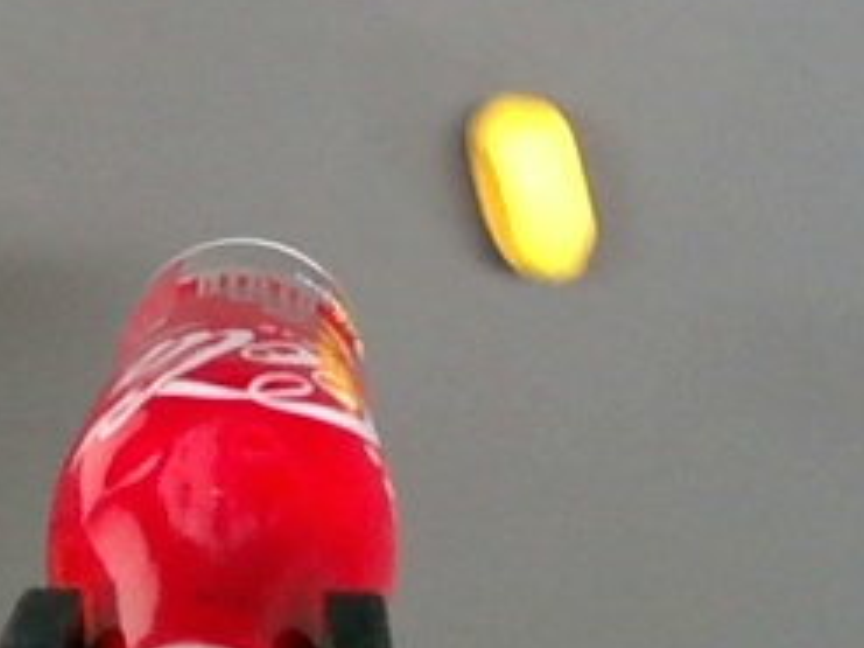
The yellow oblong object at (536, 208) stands 5 cm high.
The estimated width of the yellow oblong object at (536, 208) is 5 cm.
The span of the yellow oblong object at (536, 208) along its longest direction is 8 cm.
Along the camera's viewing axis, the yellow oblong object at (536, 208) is 58 cm out.
